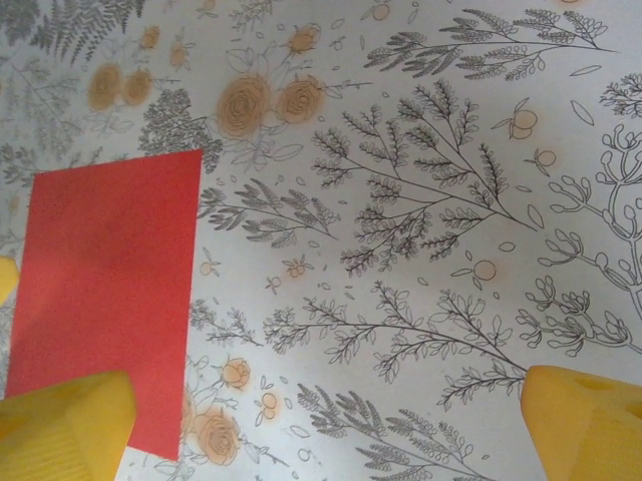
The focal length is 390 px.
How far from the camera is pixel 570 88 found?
168mm

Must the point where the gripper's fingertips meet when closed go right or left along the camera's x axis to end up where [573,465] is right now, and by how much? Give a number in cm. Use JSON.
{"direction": "right", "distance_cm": 4.8}

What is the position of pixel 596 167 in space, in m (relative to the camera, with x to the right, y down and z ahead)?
(0.112, -0.030, 0.160)

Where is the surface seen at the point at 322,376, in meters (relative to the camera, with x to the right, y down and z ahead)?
(-0.001, 0.070, 0.201)

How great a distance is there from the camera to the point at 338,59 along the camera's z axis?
0.220m

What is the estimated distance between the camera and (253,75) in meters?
0.246

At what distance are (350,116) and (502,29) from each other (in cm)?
8.2

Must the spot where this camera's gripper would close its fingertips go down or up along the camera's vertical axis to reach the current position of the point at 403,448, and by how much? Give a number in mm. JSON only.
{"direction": "down", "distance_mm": 60}

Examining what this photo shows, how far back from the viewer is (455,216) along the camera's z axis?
0.597 ft

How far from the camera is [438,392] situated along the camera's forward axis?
0.576 ft

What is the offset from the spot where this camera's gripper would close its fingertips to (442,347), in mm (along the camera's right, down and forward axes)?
(53, 13, 84)

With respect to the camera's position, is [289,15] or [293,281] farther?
[289,15]

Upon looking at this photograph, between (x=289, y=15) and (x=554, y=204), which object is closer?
(x=554, y=204)

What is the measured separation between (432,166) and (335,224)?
0.057m

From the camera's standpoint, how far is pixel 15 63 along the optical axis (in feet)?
1.250

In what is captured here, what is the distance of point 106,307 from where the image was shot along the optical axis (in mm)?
279

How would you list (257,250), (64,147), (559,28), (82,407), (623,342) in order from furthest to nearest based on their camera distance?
(64,147) > (257,250) > (559,28) > (623,342) > (82,407)

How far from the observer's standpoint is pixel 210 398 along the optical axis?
0.752 feet

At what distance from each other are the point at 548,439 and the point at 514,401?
0.087 meters

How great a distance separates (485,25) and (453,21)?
0.016m

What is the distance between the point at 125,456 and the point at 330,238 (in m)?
0.200

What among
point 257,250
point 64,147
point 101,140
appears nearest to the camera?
point 257,250

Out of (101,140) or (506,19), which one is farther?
(101,140)

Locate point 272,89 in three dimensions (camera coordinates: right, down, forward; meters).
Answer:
(-0.031, -0.092, 0.238)

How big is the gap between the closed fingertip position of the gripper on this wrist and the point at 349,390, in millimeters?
108

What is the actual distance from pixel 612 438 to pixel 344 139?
17.5 centimetres

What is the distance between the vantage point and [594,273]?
0.156 m
